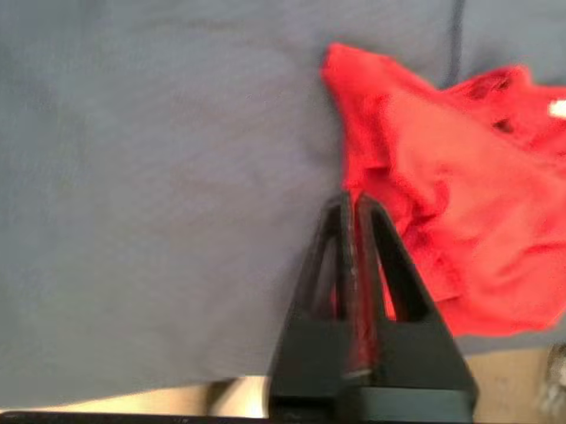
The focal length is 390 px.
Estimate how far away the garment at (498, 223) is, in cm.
32.0
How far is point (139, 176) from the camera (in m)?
0.233
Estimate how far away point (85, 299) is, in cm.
23.3
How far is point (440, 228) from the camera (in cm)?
25.5
